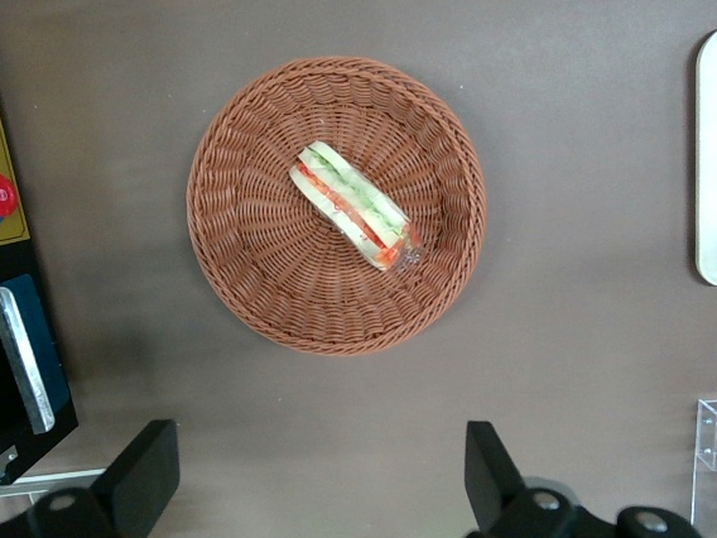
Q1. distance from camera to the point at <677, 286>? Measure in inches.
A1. The point at <677, 286> sits about 21.0 inches away.

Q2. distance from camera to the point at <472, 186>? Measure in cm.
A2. Maybe 46.2 centimetres.

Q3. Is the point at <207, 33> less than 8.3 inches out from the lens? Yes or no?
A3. no

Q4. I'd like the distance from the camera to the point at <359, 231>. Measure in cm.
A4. 42.7 centimetres or so.

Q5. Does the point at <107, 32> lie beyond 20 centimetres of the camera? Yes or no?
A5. yes

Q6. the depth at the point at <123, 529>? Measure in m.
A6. Somewhere near 0.115 metres.

